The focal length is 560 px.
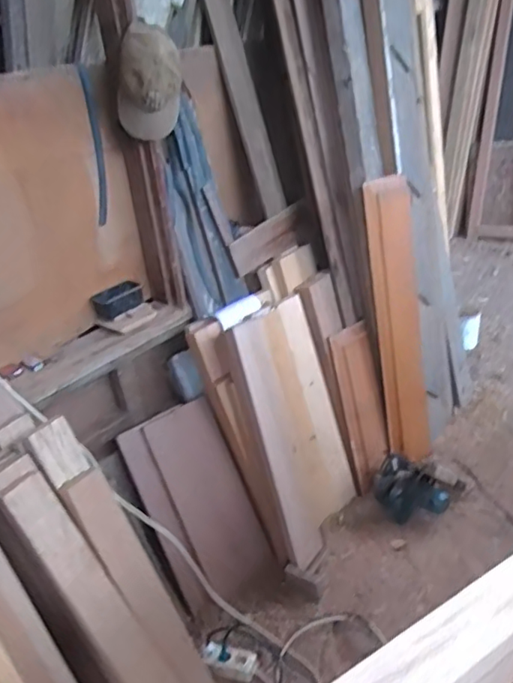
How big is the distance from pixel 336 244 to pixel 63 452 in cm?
110.0

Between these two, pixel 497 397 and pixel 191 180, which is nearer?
pixel 191 180

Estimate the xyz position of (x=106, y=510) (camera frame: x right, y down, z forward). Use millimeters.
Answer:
(-338, 381, 1262)

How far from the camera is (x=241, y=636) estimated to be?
1.501 metres

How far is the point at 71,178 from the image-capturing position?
148.6cm

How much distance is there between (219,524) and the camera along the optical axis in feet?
5.560

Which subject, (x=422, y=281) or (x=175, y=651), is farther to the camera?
(x=422, y=281)

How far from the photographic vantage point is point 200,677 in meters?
1.267

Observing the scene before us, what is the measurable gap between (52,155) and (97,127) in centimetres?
15.3

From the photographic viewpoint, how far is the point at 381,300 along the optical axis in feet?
6.086

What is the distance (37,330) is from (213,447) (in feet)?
2.034

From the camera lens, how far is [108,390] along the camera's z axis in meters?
1.663

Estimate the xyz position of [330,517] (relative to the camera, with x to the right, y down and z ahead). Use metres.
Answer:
(0.245, 0.584, 1.852)

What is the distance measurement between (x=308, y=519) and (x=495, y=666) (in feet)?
4.288

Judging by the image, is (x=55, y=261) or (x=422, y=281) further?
(x=422, y=281)

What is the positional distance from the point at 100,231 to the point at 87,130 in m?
0.271

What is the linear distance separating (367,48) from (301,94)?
0.758 ft

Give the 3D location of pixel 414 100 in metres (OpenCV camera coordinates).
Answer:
(0.504, -0.771, 1.777)

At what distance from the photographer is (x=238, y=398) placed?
5.487ft

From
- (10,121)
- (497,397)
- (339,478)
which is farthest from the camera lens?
(497,397)

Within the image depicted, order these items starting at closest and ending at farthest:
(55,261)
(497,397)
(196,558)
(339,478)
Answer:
(55,261) → (196,558) → (339,478) → (497,397)

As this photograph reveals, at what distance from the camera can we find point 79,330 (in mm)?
1623

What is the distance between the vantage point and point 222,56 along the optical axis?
1712 millimetres
